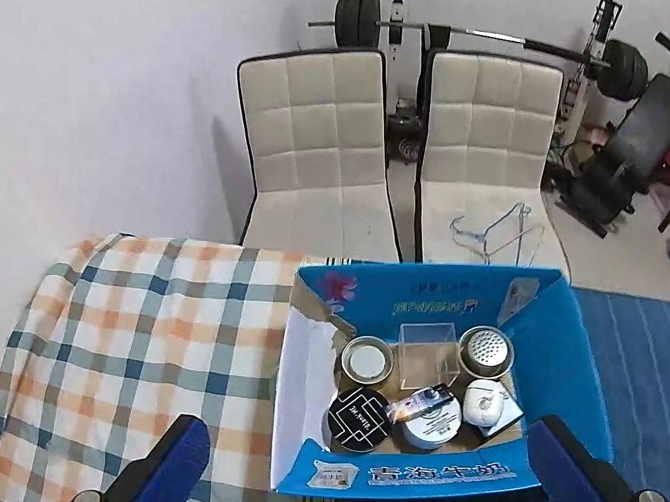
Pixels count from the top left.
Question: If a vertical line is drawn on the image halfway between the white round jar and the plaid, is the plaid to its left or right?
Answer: left

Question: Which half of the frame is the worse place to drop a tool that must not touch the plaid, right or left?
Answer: left

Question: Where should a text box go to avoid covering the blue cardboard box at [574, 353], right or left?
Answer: left

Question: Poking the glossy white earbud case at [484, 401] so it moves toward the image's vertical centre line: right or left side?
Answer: right

